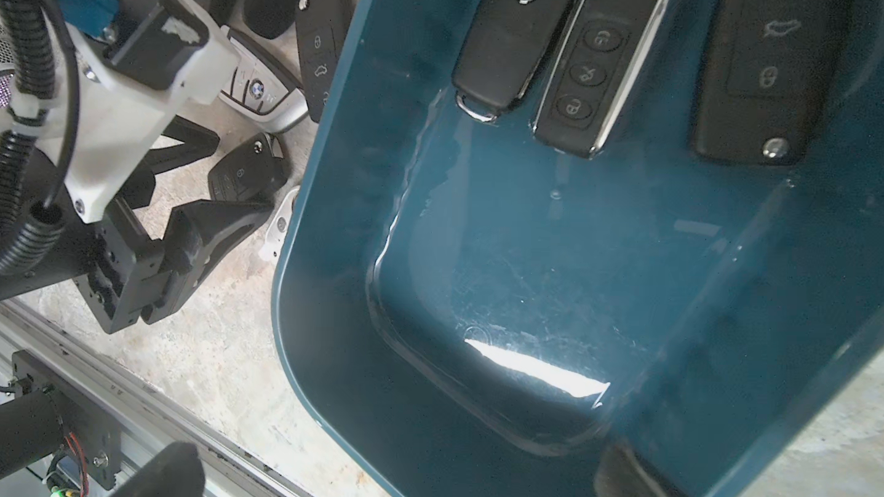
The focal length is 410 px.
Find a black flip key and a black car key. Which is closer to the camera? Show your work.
Black flip key: at (324, 6), depth ≈ 21.8 cm
Black car key: at (619, 11), depth ≈ 14.9 cm
Compare the depths: 14.9 < 21.8
Answer: black car key
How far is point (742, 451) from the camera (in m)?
0.117
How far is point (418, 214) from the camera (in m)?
0.220
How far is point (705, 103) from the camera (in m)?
0.143
